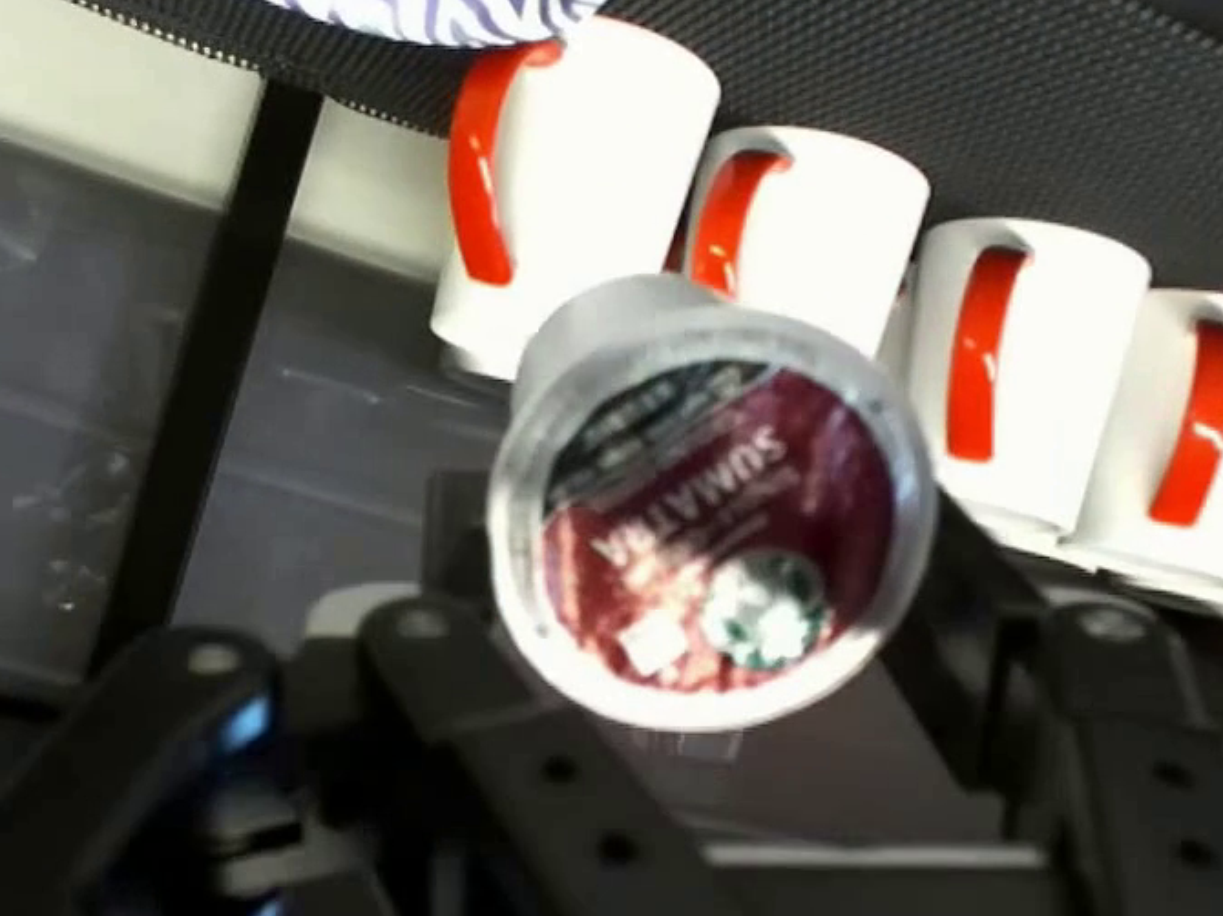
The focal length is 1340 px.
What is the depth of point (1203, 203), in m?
0.459
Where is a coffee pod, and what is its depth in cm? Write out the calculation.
Pixel: (714, 522)
Edges: (499, 451), (919, 587)
Apparent span = √((919 - 499)² + (587 - 451)²) = 441 px
Physical span ≈ 4.8 cm
Distance = focal length × physical span / apparent span = 1340 × 4.8 / 441 = 14.6 cm
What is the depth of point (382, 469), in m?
0.603
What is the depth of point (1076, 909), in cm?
8.8
